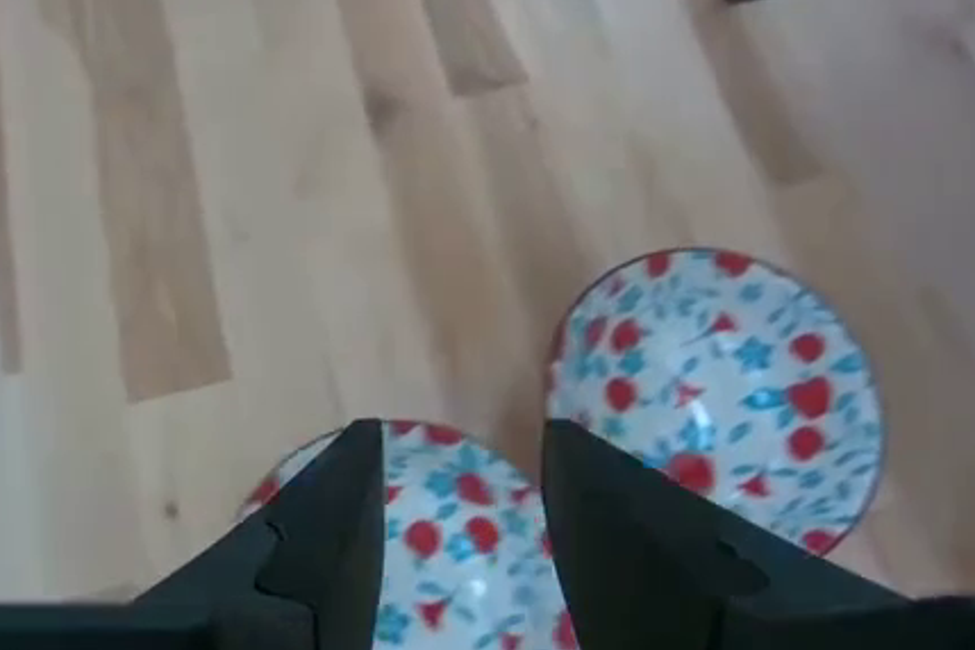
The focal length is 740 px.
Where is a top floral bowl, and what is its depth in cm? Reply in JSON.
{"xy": [710, 362], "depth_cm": 30.9}
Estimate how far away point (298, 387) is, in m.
0.323
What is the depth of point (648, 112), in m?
0.364
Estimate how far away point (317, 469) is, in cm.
8.7
